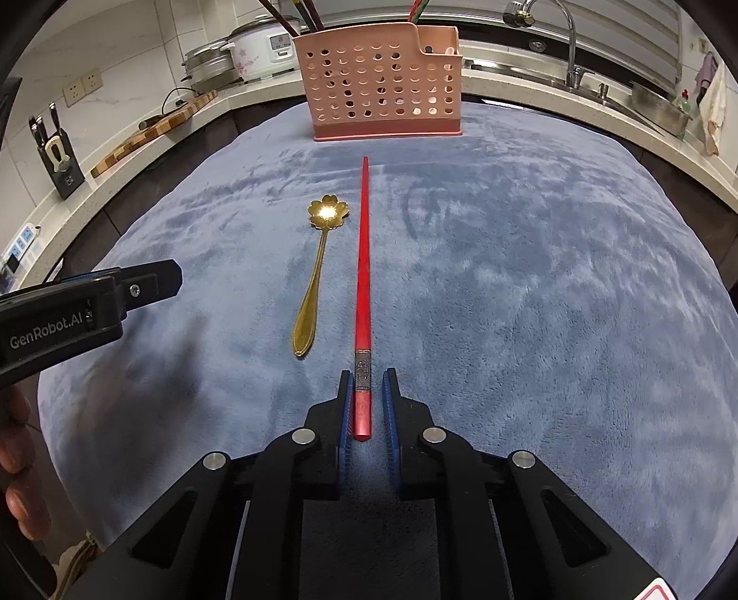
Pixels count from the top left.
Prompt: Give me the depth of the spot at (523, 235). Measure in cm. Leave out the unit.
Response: 17.1

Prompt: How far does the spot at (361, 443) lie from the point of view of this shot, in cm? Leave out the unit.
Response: 11.0

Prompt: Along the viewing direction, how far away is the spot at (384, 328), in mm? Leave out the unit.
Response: 142

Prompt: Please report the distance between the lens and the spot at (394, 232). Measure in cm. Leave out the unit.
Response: 18.5

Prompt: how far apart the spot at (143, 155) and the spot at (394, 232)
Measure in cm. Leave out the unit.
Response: 58.4

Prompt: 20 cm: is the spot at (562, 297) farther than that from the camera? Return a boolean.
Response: false

